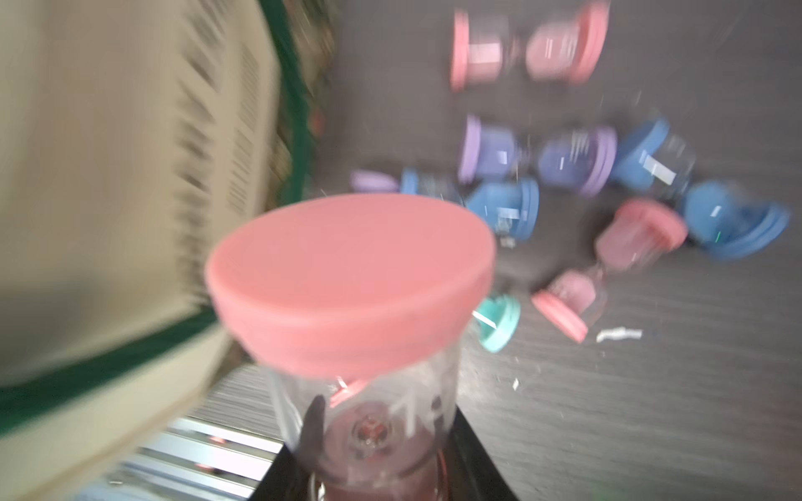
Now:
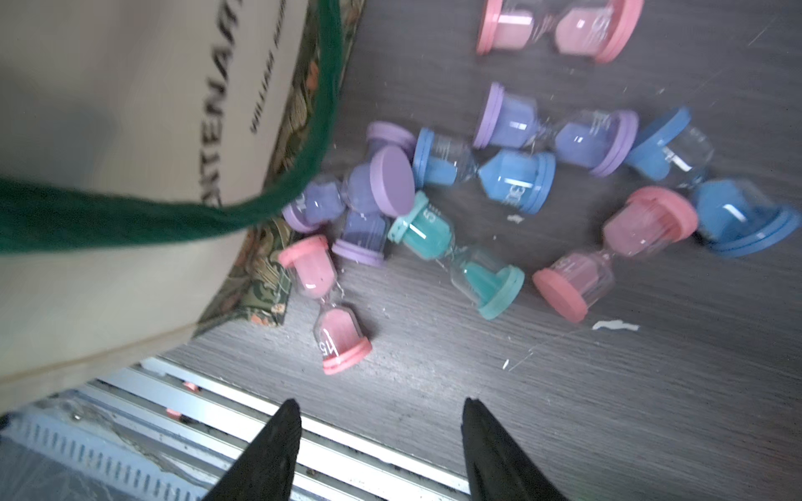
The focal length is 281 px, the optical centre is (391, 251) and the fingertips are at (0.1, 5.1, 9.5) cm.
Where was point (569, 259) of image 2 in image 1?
[565, 280]
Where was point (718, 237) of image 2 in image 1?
[710, 241]
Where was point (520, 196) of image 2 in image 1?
[509, 228]
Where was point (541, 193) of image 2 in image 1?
[529, 219]
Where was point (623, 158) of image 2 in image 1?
[606, 177]
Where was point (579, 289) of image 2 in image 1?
[577, 310]
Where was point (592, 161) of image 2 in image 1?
[576, 183]
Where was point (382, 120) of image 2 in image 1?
[363, 168]
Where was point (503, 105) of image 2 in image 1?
[482, 140]
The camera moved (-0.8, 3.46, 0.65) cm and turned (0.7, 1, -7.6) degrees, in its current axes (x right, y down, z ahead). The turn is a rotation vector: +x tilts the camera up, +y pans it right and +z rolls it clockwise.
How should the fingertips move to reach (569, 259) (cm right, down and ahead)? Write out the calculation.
Same point in image 1: (565, 280)
Lens distortion: small
Corrected for the turn = (565, 280) rotated by (-0.7, -1, 7.6) degrees = (553, 305)
Disparity in y = 305 - 259 = 46 px
Pixels from centre = 305 - 251 = 54 px
Depth = (focal length * move down - pixels from centre * move ahead) / disparity = (281 * 3.46 - 54 * 0.65) / 46 = (972.26 - 35.1) / 46 = 937.16 / 46 = 20.4 cm
Right of the camera = (x - centre x) * depth / focal length = (569 - 391) * 20.4 / 281 = 12.9 cm
Down from the camera = (y - centre y) * depth / focal length = (259 - 251) * 20.4 / 281 = 0.6 cm
Offset = (right, down, depth) - fingertips = (12.9, 0.6, 20.4) - (0.1, 5.1, 9.5) = (12.8, -4.5, 10.9) cm
Between the fingers? no
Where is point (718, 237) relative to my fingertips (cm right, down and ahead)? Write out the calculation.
Same point in image 1: (710, 241)
Lens distortion: small
Corrected for the turn = (710, 241) rotated by (-0.7, -1, 7.6) degrees = (698, 286)
Disparity in y = 286 - 237 = 49 px
Pixels from centre = 286 - 251 = 35 px
Depth = (focal length * move down - pixels from centre * move ahead) / disparity = (281 * 3.46 - 35 * 0.65) / 49 = (972.26 - 22.75) / 49 = 949.51 / 49 = 19.4 cm
Right of the camera = (x - centre x) * depth / focal length = (718 - 391) * 19.4 / 281 = 22.6 cm
Down from the camera = (y - centre y) * depth / focal length = (237 - 251) * 19.4 / 281 = -1.0 cm
Offset = (right, down, depth) - fingertips = (22.6, -1.0, 19.4) - (0.1, 5.1, 9.5) = (22.5, -6.1, 9.9) cm
Between the fingers? no
